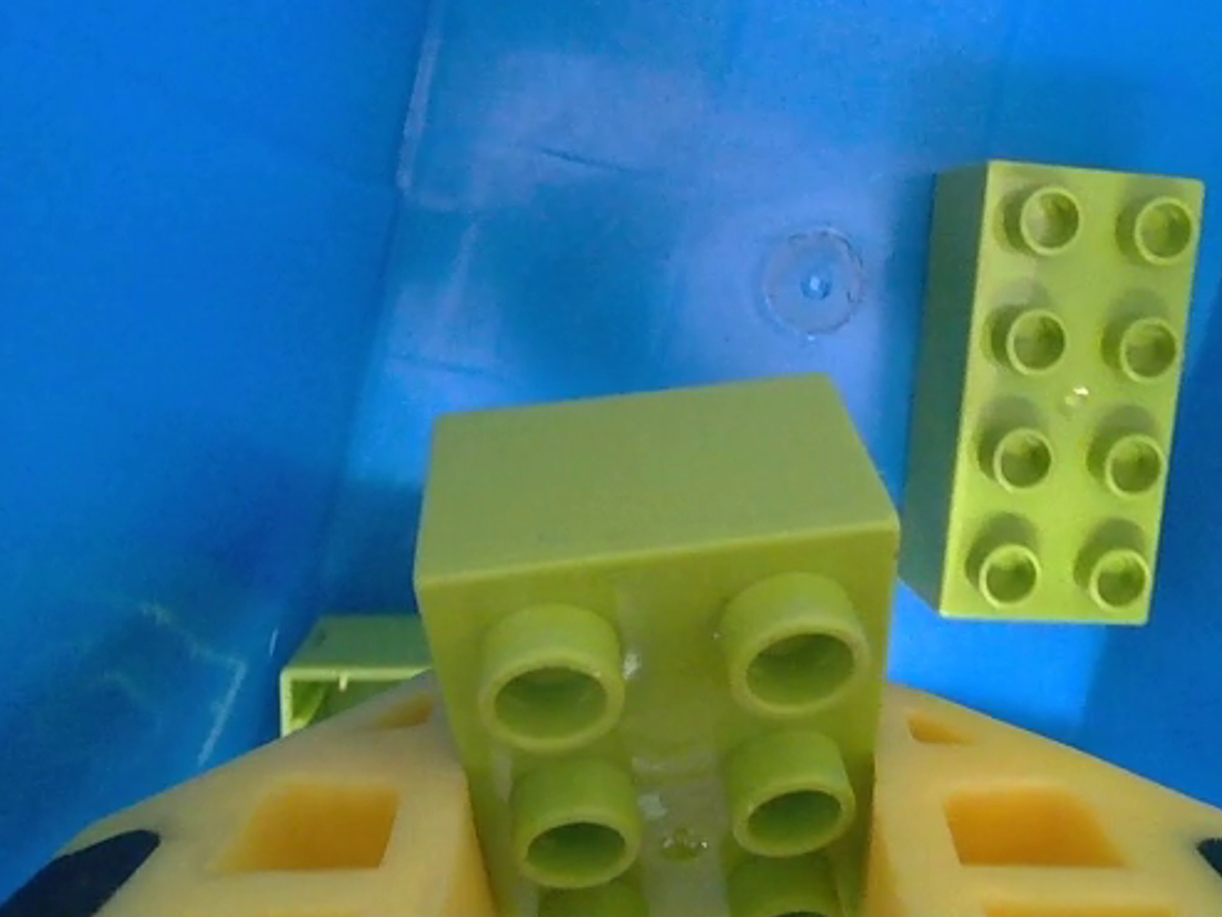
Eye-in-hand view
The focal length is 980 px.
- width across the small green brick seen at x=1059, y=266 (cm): 3.4
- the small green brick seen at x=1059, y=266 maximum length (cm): 6.2
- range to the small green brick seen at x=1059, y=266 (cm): 13.0
